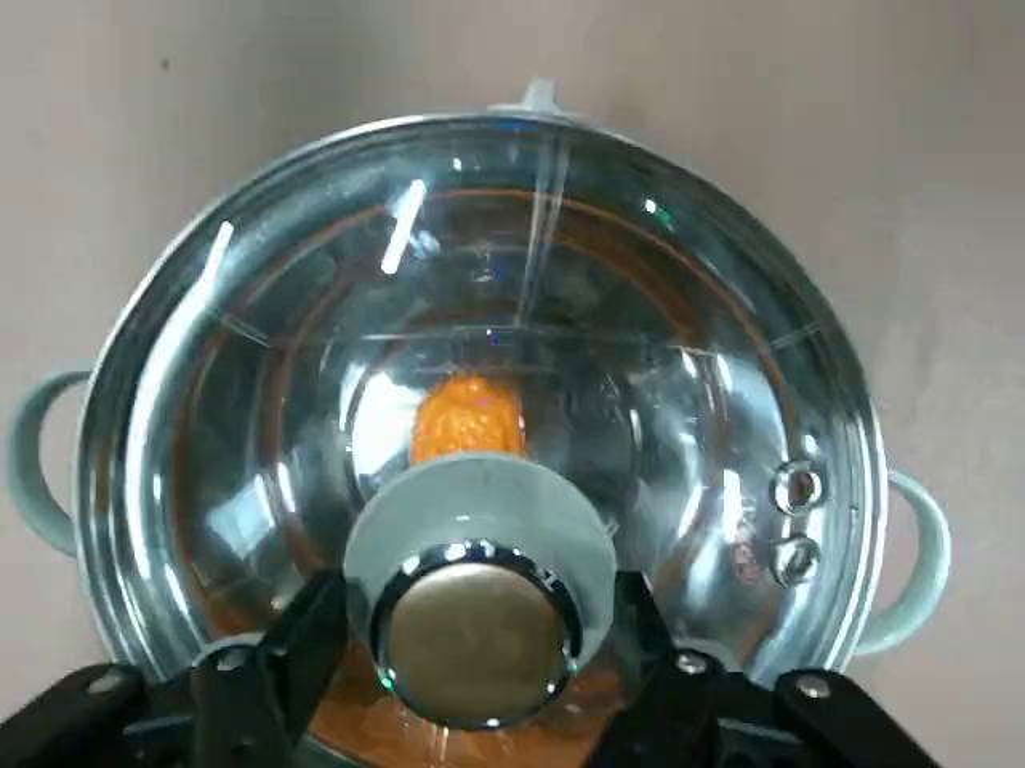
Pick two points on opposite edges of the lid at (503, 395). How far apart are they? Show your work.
True span ≈ 22.6 cm
Endpoints: (91, 391), (868, 400)
Span in pixels = √((868 − 91)² + (400 − 391)²) = 777 px
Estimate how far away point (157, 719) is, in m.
0.096
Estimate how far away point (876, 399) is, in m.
0.318
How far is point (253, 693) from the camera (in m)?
0.093
